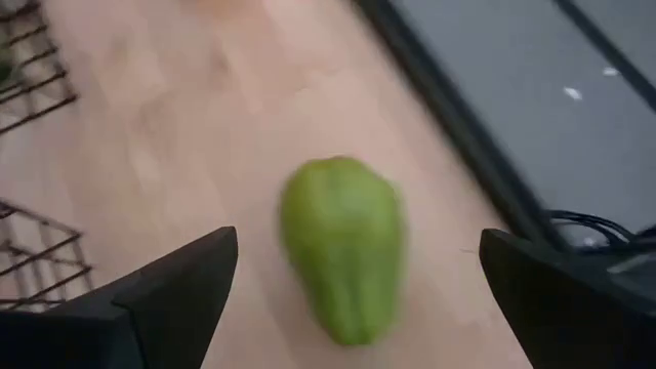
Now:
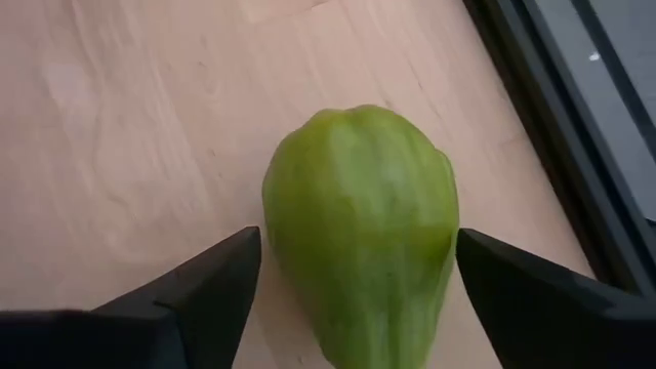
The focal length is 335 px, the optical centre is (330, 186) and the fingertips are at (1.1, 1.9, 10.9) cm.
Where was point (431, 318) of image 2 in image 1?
[387, 290]
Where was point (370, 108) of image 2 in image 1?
[339, 157]
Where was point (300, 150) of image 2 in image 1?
[295, 188]
